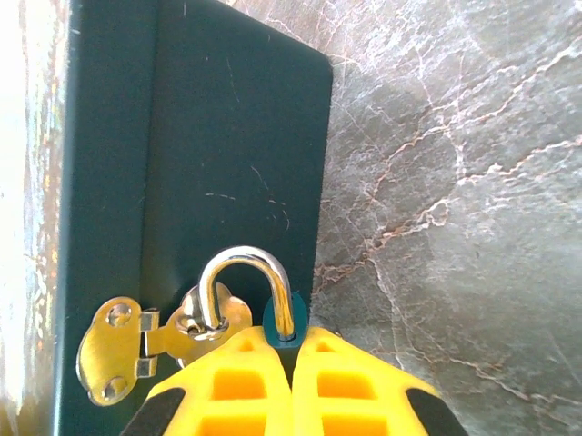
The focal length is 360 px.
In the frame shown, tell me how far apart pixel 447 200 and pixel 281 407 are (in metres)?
0.06

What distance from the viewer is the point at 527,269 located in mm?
76

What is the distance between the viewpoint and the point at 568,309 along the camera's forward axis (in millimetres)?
71

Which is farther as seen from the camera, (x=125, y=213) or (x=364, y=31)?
(x=364, y=31)

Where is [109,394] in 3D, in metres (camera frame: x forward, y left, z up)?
(0.078, 0.041, -0.040)

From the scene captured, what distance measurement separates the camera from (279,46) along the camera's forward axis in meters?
0.10

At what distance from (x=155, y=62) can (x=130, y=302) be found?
0.172 ft

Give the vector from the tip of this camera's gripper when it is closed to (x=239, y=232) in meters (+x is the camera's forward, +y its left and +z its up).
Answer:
(0.002, 0.015, 0.030)

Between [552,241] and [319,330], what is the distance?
56 mm

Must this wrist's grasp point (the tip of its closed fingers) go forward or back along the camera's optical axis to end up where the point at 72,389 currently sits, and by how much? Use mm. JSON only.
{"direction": "back", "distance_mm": 20}

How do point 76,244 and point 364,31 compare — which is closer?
point 76,244

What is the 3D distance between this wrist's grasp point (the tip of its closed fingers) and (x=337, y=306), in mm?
24

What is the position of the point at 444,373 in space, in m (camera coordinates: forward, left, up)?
(0.088, -0.038, -0.040)

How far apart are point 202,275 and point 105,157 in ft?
0.11

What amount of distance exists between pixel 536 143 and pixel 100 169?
91 mm

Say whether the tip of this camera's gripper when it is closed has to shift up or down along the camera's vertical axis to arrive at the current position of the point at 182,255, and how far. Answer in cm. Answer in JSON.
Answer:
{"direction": "up", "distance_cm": 2.5}

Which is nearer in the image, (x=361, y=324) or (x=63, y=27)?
(x=63, y=27)

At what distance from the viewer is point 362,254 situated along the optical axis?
10.7 cm

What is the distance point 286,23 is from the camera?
13.2 cm

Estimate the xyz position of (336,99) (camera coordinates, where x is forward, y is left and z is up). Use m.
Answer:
(0.115, -0.014, 0.037)

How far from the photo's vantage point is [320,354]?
7.7 centimetres

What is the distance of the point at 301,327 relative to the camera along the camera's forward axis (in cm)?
8.7

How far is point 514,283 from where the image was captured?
0.256 ft

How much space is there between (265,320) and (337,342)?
1.9 cm

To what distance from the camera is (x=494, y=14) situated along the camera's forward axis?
0.08m
